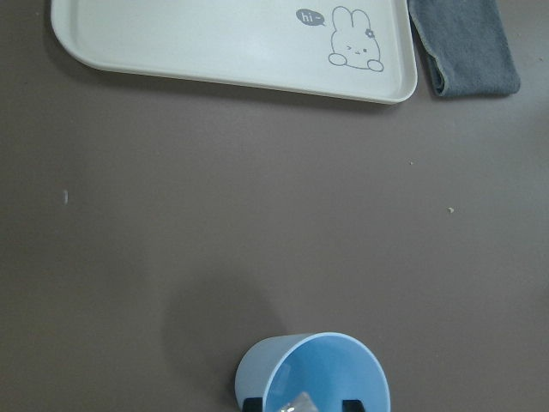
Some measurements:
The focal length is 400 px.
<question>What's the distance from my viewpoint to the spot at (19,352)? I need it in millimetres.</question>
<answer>approximately 230 millimetres</answer>
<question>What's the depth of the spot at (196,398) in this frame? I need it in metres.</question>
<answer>approximately 0.261 metres</answer>
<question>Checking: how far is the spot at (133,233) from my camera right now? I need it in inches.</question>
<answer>approximately 10.5 inches</answer>
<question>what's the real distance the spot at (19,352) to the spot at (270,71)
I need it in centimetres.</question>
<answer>approximately 26.4 centimetres</answer>
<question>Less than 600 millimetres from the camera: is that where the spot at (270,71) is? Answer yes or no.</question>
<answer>yes</answer>
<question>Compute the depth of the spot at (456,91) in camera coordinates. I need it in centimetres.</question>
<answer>approximately 39.7 centimetres</answer>
